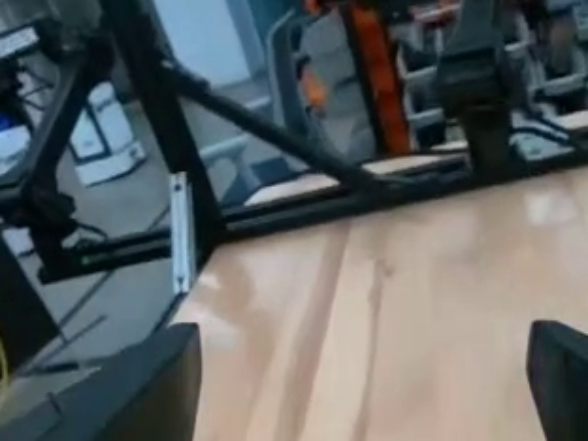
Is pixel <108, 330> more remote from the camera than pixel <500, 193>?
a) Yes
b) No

a

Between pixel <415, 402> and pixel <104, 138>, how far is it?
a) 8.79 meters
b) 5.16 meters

b

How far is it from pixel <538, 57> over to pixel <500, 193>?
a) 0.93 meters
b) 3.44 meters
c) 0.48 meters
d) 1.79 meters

d

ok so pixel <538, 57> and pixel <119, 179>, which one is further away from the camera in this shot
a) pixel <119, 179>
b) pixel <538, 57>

a

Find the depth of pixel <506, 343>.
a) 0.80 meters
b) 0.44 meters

b

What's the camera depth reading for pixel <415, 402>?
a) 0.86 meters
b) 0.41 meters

b

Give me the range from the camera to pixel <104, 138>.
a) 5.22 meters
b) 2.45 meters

a

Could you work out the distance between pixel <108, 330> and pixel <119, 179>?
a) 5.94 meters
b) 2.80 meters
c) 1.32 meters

b

